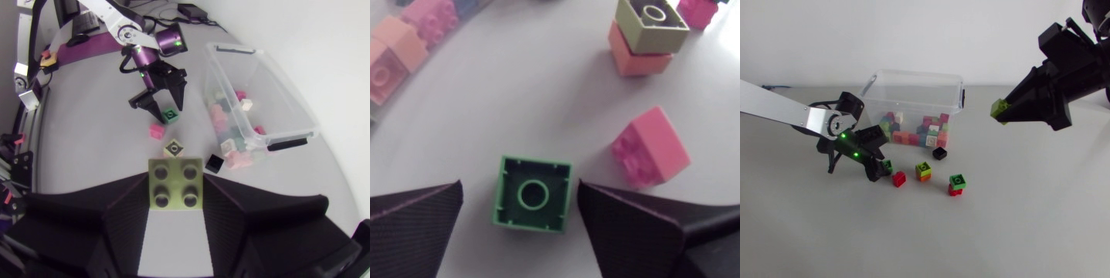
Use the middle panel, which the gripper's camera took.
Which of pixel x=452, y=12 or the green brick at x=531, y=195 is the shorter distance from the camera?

the green brick at x=531, y=195

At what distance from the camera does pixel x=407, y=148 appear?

~12.3cm

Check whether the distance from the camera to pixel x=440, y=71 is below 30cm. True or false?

true

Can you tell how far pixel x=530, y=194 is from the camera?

~9.7cm

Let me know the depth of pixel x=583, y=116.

~13.5cm

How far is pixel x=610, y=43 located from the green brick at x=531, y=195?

~11.0cm

